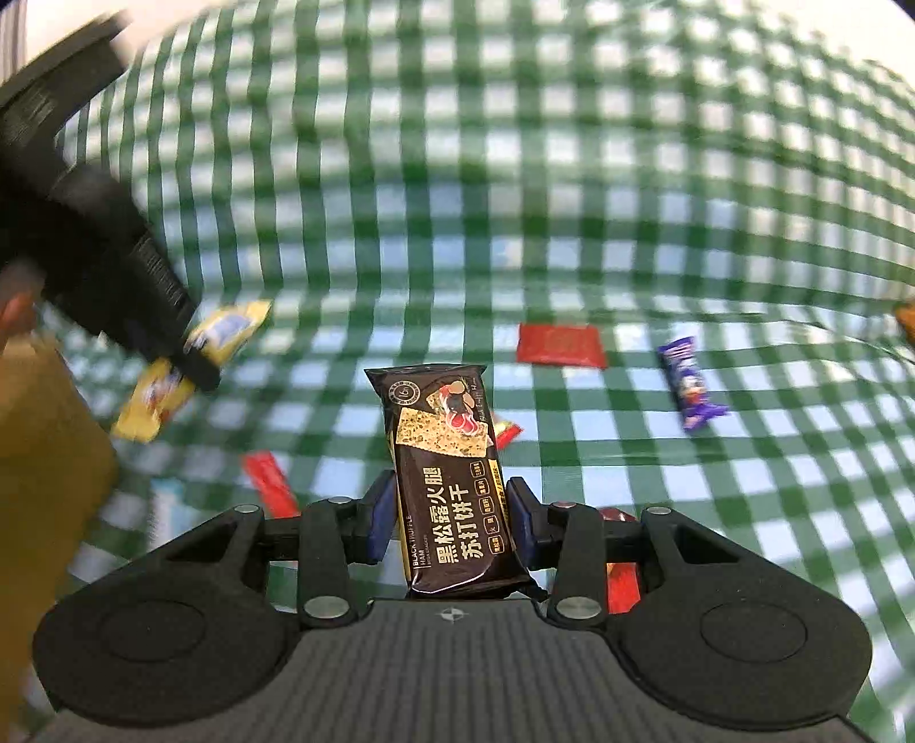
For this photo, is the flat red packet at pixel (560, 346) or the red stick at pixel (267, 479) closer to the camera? the red stick
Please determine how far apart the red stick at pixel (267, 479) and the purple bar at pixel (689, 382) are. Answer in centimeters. 33.8 cm
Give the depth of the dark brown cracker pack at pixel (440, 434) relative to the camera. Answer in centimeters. 14.8 cm
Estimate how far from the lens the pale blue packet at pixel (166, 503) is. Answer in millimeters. 257 mm
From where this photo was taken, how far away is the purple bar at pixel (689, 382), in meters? 0.321 m
